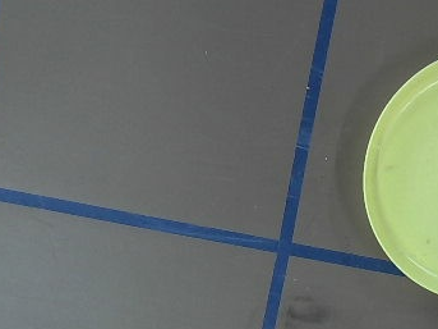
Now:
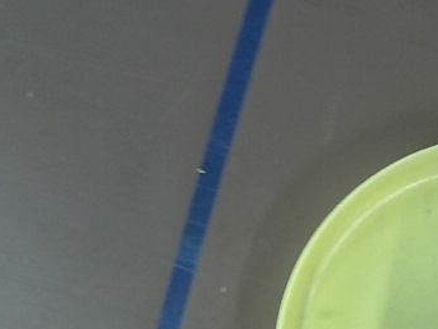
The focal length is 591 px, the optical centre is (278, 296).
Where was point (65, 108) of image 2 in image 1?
[228, 59]
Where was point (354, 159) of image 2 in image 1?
[398, 73]
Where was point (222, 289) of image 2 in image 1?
[326, 159]
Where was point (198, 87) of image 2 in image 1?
[304, 39]
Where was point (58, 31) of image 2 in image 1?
[222, 14]
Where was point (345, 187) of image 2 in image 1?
[394, 90]
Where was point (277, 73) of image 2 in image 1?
[349, 26]
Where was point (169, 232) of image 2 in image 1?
[292, 127]
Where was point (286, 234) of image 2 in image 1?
[361, 122]
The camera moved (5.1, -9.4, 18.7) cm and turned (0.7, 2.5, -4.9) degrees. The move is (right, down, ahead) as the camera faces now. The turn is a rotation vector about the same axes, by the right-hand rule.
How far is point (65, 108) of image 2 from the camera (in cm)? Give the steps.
In image 1: (228, 59)
Lens distortion: small
Corrected for the turn = (228, 59) rotated by (-0.7, -2.5, 4.9) degrees = (222, 62)
Disparity in x = 222 - 65 = 157 px
Pixels from centre = 222 - 278 = -56 px
Depth = (focal length · move right - pixels from centre · move ahead) / disparity = (591 · 5.1 - (-56) · 18.7) / 157 = (3014.1 - (-1047.2)) / 157 = 4061.3 / 157 = 25.9 cm
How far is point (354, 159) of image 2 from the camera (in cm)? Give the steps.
In image 1: (398, 73)
Lens distortion: small
Corrected for the turn = (398, 73) rotated by (-0.7, -2.5, 4.9) degrees = (389, 93)
Disparity in y = 93 - 159 = -66 px
Pixels from centre = 93 - 296 = -203 px
Depth = (focal length · move down - pixels from centre · move ahead) / disparity = (591 · (-9.4) - (-203) · 18.7) / (-66) = (-5555.4 - (-3796.1)) / (-66) = -1759.3 / (-66) = 26.7 cm
